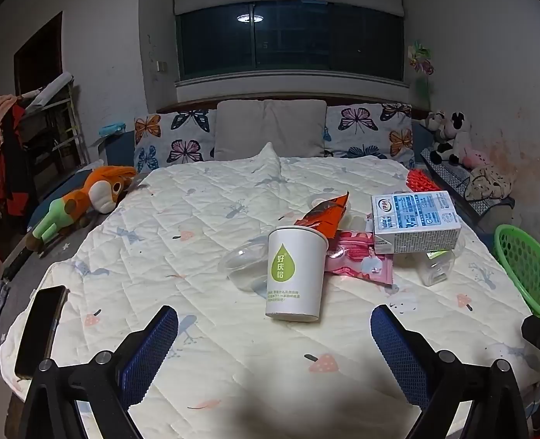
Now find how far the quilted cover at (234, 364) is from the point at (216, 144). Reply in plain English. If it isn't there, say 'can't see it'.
Somewhere around 119.4 centimetres.
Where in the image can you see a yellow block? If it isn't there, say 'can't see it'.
can't see it
